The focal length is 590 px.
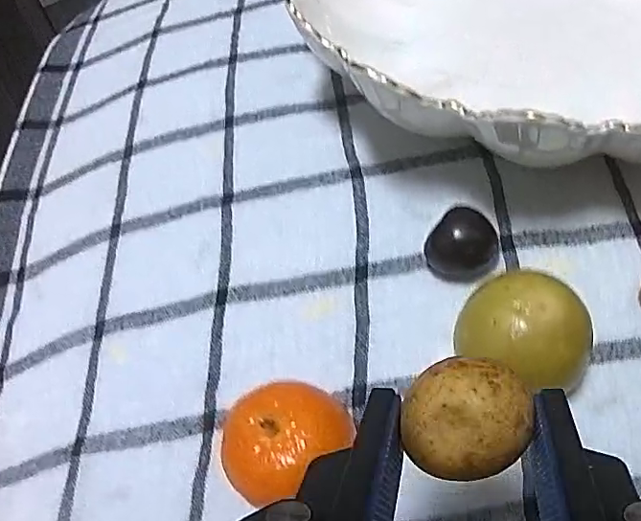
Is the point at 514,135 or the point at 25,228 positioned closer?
the point at 514,135

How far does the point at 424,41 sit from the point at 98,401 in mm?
247

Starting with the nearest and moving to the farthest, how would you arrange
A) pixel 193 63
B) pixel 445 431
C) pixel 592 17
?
pixel 445 431 < pixel 592 17 < pixel 193 63

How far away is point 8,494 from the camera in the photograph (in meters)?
0.22

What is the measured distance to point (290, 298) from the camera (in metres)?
0.25

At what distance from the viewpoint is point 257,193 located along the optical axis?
27.9 centimetres

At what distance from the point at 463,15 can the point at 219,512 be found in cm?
28.8

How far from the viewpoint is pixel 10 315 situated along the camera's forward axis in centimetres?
27.4

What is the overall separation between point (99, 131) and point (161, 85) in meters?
0.05

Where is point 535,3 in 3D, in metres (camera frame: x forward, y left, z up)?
(0.313, -0.122, 0.157)

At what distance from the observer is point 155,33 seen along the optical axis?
37.5 cm

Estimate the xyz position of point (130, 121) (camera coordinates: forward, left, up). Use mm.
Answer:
(330, 115, 80)

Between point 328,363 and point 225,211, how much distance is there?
0.308ft

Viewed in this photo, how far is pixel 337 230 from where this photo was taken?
0.26 meters

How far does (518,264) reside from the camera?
23.1 cm

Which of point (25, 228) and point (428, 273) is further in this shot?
point (25, 228)

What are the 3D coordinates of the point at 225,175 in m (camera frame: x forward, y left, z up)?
(0.291, 0.048, 0.041)

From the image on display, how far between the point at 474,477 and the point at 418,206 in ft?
0.54

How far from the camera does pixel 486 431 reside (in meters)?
0.10

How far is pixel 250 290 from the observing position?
25.2 centimetres

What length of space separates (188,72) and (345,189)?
14.4 centimetres

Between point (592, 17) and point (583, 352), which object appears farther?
point (592, 17)

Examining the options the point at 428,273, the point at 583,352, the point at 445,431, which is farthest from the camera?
the point at 428,273
